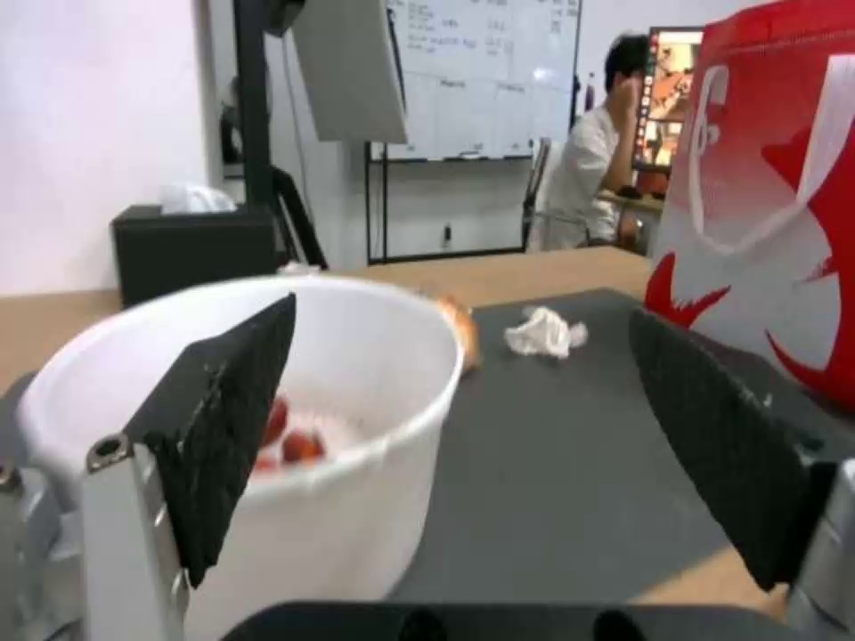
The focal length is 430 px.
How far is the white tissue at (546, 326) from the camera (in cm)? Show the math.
Actual size ≈ 4.8 cm
Edge pixels: (544, 354), (548, 309)
Size in the image = √((548 - 544)² + (354 - 309)²) = 45 px
Distance = focal length × actual size / size in the image = 430 × 4.8 / 45 = 45.9 cm
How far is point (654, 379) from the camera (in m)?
0.11
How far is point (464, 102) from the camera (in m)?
2.94
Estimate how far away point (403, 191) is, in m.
3.03
